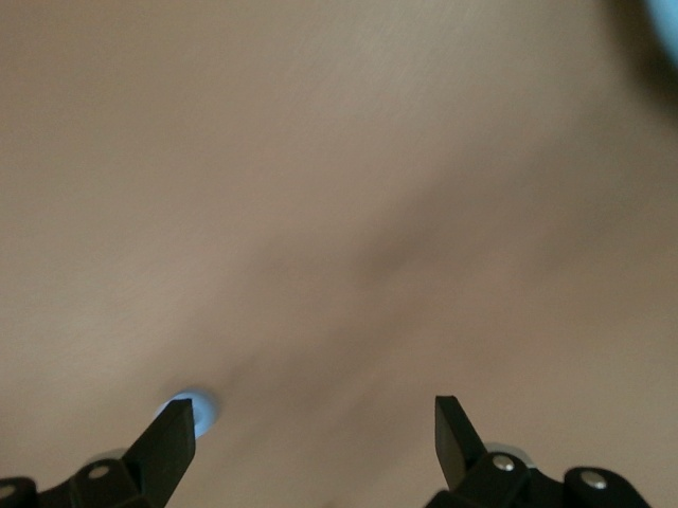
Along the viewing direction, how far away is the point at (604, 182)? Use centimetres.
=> 22.5 cm.
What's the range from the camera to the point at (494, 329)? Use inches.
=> 9.7 in.
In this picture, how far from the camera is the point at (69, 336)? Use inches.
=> 10.3 in.
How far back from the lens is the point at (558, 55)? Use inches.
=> 8.4 in.
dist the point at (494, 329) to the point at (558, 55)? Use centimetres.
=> 15.5 cm.
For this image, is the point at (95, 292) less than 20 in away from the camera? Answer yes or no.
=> Yes.
